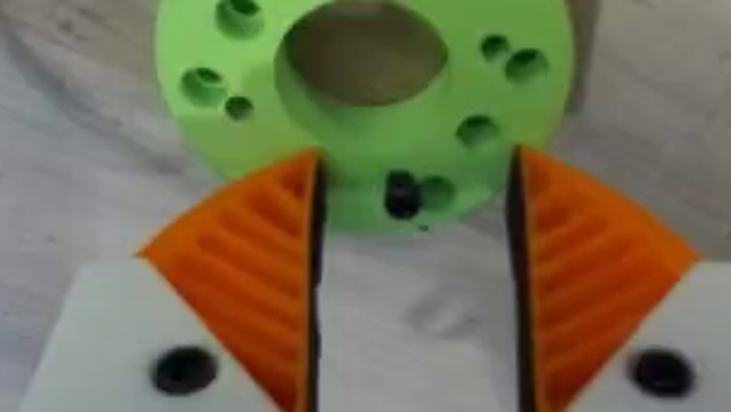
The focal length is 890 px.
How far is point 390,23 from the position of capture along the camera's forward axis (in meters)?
0.20

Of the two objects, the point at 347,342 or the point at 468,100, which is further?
the point at 347,342

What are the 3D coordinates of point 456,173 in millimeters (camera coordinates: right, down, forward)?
(22, -8, 208)

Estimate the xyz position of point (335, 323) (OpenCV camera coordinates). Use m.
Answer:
(-0.009, 0.034, 0.263)

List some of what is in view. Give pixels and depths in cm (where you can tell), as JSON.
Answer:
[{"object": "green disc", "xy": [364, 6]}, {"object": "small black screw", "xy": [400, 195], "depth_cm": 20.3}]

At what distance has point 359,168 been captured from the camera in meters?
0.21

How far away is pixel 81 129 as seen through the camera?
22.3 cm

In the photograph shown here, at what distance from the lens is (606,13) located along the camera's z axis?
19.7 cm

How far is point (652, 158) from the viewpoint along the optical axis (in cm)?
22.1

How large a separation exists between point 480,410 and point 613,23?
13.9 cm

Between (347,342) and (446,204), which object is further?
(347,342)

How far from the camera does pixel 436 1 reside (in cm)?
17.5

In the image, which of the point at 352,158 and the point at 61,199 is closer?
the point at 352,158

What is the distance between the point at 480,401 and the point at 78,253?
12.9cm

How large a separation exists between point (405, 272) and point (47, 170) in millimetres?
99

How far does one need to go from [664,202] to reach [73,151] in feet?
0.50

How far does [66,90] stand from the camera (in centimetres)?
21.7

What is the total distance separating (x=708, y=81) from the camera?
207 mm
